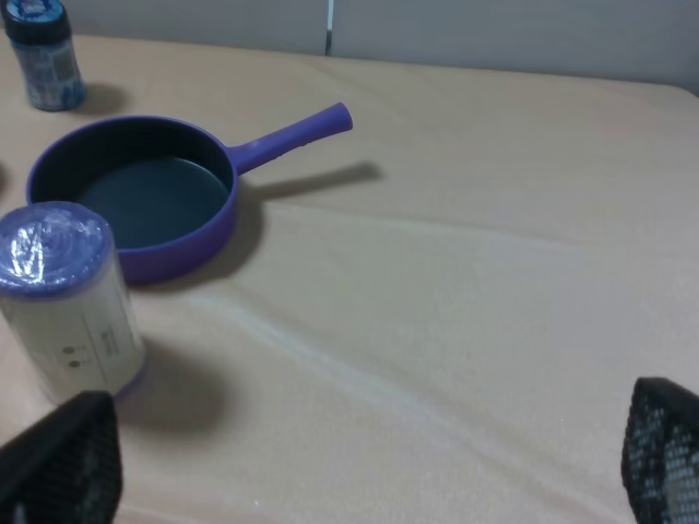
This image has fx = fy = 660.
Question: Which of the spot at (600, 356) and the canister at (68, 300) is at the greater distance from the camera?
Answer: spot at (600, 356)

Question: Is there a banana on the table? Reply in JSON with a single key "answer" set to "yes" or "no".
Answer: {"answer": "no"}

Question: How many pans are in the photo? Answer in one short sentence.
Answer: There is one pan.

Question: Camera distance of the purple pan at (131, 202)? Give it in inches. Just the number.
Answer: 19.6

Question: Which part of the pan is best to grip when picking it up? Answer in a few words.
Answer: Its straight handle

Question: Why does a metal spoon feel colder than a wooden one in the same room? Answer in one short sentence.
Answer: Metal conducts heat away from your hand faster than wood does.

